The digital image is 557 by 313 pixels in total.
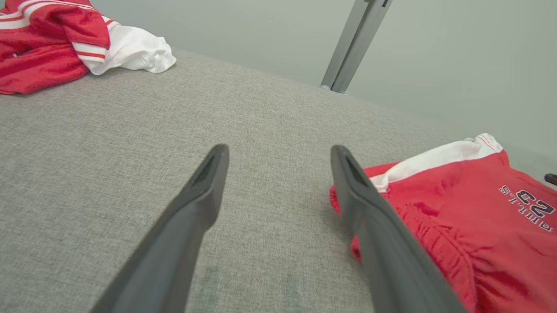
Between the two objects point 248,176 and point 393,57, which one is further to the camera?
point 393,57

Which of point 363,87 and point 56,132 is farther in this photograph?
point 363,87

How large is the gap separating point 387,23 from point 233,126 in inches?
20.79

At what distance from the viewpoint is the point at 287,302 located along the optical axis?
0.16 m

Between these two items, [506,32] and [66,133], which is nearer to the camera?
[66,133]

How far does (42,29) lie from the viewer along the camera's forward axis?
0.735 feet

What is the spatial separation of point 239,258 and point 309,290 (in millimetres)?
49

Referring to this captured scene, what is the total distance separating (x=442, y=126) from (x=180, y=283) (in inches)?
18.21

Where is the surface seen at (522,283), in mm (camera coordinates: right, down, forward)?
(143, 74, 148)

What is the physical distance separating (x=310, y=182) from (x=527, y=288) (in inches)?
5.95

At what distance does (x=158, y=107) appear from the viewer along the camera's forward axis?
0.24 m

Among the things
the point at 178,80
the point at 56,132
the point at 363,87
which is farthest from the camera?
the point at 363,87

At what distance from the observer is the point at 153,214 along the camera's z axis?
0.17 m

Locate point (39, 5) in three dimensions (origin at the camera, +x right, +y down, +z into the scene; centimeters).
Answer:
(-22.8, -14.3, 21.4)

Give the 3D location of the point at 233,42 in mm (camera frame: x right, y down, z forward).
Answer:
(-113, -286, 616)

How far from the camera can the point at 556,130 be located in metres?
0.76

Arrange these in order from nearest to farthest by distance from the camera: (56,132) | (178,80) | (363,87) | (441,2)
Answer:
(56,132) → (178,80) → (441,2) → (363,87)

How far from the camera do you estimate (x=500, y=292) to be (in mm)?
148

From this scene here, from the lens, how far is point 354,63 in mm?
648

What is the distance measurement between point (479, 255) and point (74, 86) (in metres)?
0.36

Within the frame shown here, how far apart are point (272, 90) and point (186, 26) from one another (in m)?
0.41

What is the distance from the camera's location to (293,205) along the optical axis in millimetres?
204

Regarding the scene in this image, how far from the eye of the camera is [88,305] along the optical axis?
0.13m
